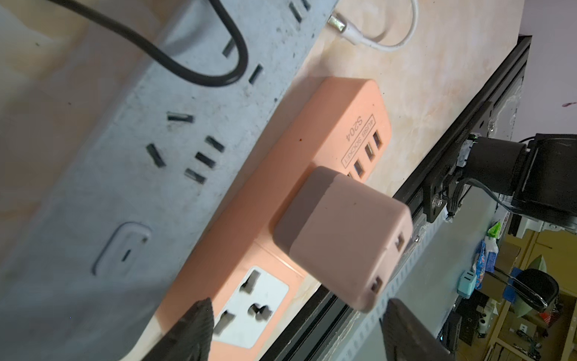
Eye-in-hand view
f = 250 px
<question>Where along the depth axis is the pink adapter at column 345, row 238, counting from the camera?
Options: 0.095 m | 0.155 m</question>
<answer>0.095 m</answer>
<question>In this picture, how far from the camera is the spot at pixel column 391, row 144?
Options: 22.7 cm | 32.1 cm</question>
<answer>22.7 cm</answer>
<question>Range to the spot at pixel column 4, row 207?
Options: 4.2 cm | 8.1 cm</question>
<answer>8.1 cm</answer>
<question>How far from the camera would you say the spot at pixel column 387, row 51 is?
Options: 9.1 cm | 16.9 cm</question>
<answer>16.9 cm</answer>
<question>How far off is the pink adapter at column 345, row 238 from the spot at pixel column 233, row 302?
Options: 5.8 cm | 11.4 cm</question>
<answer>5.8 cm</answer>
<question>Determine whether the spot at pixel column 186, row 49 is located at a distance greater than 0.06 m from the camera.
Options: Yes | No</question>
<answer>Yes</answer>
